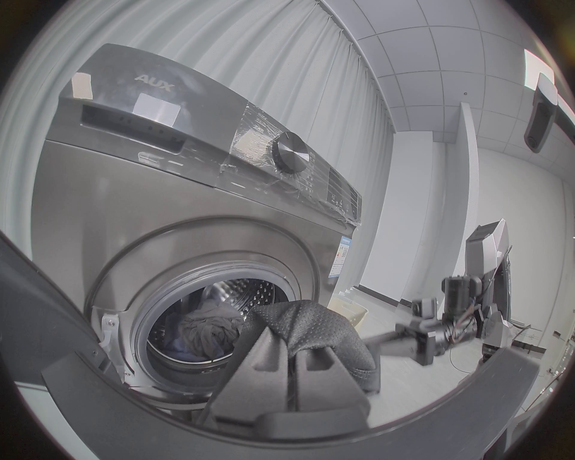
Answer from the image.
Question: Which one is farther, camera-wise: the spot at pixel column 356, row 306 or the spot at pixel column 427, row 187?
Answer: The spot at pixel column 427, row 187.

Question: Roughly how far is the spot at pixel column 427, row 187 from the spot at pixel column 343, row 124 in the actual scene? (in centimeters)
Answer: 186.2 cm.

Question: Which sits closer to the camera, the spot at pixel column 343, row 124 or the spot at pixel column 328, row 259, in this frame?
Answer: The spot at pixel column 328, row 259.

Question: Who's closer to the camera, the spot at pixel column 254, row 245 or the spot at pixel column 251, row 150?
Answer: The spot at pixel column 251, row 150.

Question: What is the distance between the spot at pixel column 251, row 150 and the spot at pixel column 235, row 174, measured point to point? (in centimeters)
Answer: 3.5 cm.

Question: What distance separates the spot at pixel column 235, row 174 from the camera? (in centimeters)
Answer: 17.2 cm.

